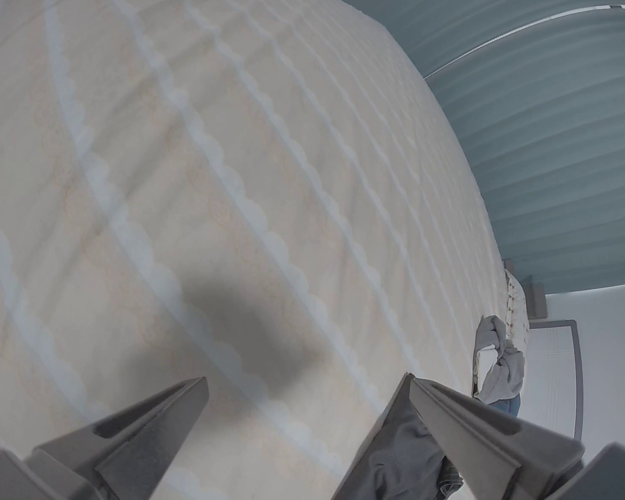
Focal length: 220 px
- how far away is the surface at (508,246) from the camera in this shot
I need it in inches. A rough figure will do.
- 49 in.
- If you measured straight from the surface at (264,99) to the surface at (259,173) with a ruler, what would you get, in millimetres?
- Around 87 mm.
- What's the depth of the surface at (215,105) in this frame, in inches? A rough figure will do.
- That's 6 in.
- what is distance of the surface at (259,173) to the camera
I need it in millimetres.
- The depth is 166 mm.
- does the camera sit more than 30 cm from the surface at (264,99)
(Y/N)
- N
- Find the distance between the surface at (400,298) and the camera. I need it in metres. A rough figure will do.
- 0.25 m.
